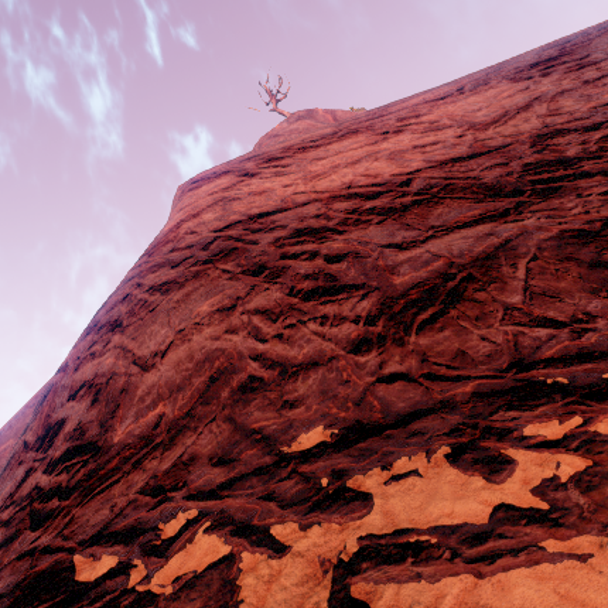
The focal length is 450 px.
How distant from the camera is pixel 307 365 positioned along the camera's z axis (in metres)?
3.89

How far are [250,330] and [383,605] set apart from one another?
3.11m

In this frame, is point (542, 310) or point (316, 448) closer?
point (316, 448)

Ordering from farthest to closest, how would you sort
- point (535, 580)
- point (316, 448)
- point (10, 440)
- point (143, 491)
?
point (10, 440), point (143, 491), point (316, 448), point (535, 580)

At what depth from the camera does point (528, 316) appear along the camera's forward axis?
330 cm

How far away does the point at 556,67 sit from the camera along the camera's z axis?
8567 millimetres

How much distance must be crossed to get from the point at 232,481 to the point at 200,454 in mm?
652

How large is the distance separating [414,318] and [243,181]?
20.6 ft

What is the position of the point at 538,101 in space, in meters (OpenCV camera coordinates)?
(4.06, -3.54, 7.59)

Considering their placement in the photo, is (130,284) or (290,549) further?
(130,284)

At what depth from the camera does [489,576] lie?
1623 mm

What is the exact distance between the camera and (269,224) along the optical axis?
6.58m

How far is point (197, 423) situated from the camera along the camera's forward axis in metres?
4.02

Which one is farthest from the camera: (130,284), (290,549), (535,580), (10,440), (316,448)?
(10,440)

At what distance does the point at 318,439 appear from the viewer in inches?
121

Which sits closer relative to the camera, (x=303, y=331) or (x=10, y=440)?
(x=303, y=331)

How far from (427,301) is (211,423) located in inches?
82.4

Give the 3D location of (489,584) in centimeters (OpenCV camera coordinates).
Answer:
(61, 91, 160)

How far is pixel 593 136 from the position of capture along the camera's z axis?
570 centimetres

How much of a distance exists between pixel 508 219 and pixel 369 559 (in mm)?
3626

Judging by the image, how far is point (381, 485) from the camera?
240 centimetres

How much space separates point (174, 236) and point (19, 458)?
393 centimetres

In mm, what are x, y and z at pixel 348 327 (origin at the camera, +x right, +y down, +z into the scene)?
(388, 189, 4043)
